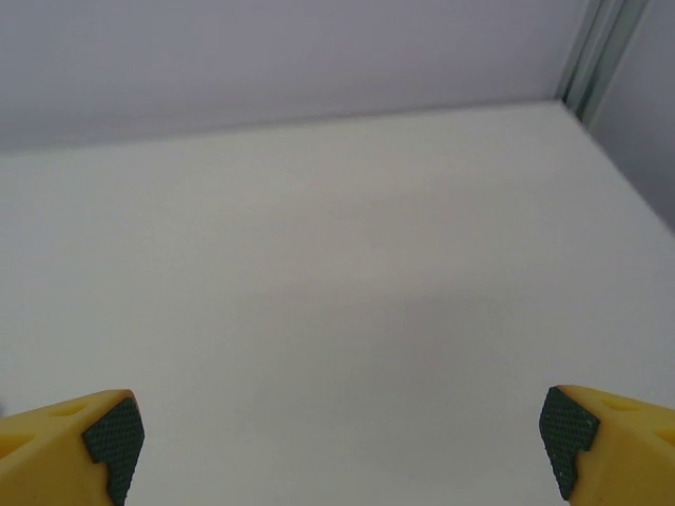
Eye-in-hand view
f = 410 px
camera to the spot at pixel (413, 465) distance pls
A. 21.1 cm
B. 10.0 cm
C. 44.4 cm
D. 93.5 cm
A

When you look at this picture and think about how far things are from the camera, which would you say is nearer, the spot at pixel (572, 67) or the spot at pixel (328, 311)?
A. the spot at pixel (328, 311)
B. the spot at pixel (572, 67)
A

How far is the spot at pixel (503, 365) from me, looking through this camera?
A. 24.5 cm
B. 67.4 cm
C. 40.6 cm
A

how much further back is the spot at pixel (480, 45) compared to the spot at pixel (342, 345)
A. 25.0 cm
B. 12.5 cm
B

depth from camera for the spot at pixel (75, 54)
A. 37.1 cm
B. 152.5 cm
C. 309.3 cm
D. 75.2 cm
A

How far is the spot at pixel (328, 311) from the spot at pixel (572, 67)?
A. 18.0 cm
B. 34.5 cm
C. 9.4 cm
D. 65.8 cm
B

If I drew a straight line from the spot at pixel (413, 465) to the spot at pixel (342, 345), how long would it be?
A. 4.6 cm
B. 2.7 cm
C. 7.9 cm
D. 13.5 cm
C

